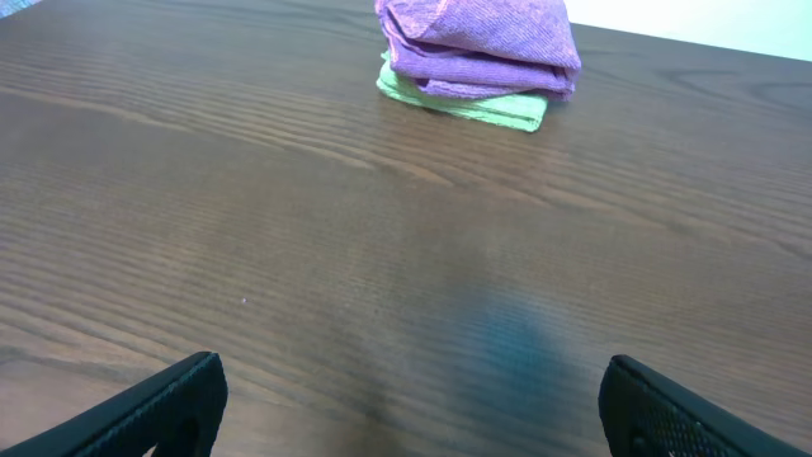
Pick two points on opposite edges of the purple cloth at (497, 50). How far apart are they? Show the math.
Real size ≈ 14.6 cm
Edges: (390, 50), (575, 50)
Size in pixels = 575 - 390 = 185 px
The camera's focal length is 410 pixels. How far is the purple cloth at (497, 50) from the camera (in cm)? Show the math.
Distance from the camera = focal length * real size / size in pixels = 410 * 14.6 / 185 = 32.4 cm
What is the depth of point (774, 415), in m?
0.215
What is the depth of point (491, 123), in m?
0.369
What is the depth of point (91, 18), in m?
0.452
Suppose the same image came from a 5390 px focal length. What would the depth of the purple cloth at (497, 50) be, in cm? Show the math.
Distance from the camera = focal length * real size / size in pixels = 5390 * 14.6 / 185 = 425.4 cm
